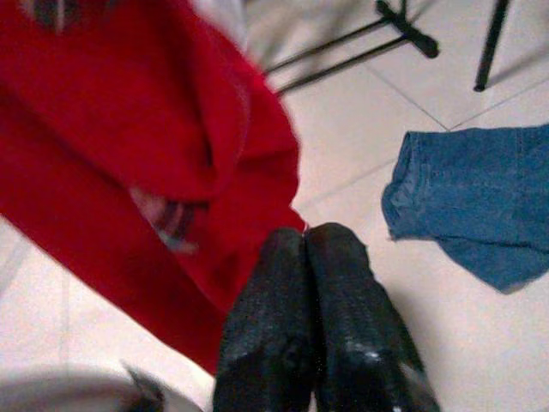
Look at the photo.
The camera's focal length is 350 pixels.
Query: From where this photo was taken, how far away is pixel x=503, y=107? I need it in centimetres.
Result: 81.3 centimetres
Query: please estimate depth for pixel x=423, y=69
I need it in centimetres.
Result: 95.4 centimetres
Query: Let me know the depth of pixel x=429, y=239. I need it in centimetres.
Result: 70.6 centimetres
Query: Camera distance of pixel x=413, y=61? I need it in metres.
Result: 0.982 metres
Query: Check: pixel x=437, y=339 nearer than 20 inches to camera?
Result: no
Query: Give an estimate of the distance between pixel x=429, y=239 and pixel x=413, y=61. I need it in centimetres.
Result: 56.4 centimetres
